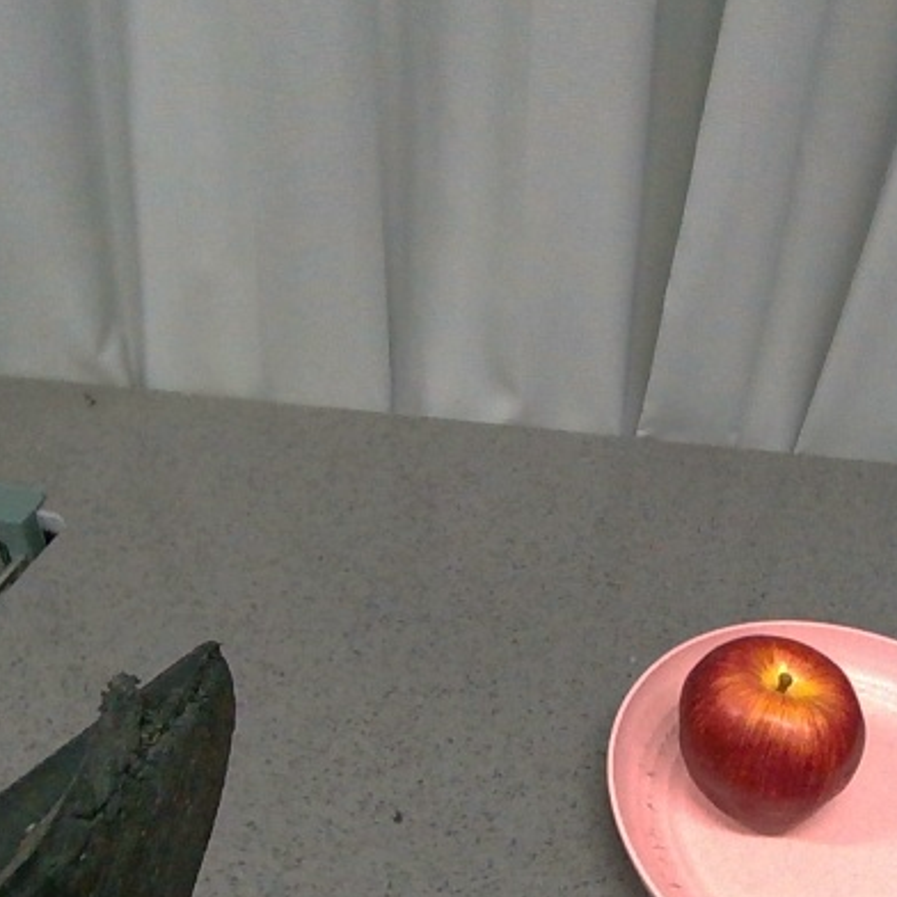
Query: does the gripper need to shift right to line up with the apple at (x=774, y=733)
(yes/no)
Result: yes
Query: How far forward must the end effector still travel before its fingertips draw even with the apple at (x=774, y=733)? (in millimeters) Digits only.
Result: 203
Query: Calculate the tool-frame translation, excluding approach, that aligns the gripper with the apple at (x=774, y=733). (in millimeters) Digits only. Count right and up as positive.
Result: (96, -201)
